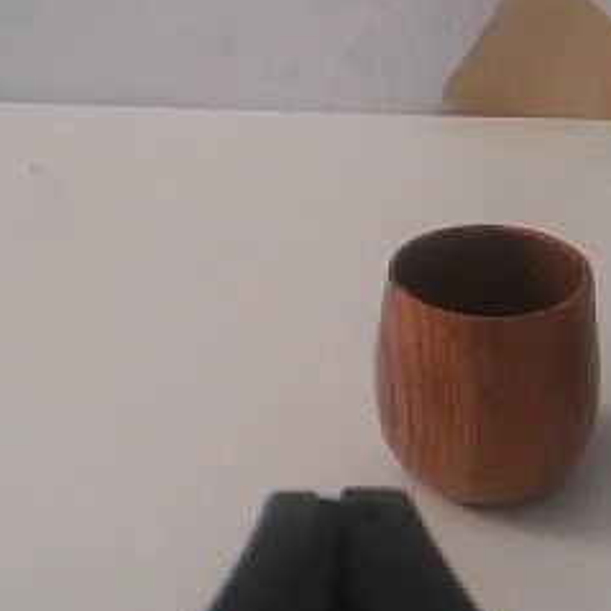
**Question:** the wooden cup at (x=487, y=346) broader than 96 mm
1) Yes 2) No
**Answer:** 2

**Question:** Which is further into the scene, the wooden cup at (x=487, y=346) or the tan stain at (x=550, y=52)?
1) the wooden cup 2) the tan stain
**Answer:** 2

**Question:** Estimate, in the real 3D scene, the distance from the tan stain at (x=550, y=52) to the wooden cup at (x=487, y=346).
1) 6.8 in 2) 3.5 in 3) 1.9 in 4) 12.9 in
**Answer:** 4

